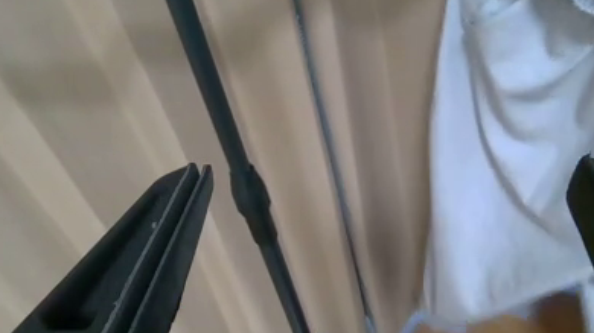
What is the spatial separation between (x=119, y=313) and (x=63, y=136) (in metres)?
0.670

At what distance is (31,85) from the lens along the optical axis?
2.184 ft

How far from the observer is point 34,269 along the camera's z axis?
0.896m

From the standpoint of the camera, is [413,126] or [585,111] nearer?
[585,111]

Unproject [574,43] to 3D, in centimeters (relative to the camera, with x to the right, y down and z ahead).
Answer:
(27.9, -12.5, 48.1)

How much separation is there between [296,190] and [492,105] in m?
0.375

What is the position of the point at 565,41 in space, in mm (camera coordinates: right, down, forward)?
(272, -127, 486)

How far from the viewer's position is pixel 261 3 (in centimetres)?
63.7

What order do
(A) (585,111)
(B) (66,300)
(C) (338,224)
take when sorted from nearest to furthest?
(B) (66,300) → (A) (585,111) → (C) (338,224)

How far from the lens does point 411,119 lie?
0.785 metres

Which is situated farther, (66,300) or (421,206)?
(421,206)

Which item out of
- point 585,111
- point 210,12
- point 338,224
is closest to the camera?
point 585,111

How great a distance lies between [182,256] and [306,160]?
65.5cm

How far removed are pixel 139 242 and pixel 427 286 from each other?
89.5cm

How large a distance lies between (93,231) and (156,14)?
1.281ft

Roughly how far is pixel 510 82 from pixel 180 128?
0.435m

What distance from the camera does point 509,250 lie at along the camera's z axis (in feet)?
2.304

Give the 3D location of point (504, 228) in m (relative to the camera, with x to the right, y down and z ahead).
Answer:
(0.303, 0.090, 0.696)

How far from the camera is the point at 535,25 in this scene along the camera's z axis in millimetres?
496

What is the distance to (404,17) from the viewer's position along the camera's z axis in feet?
2.228

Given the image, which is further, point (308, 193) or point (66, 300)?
point (308, 193)

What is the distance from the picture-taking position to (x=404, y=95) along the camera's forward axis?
29.82 inches

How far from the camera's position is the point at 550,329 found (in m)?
1.098
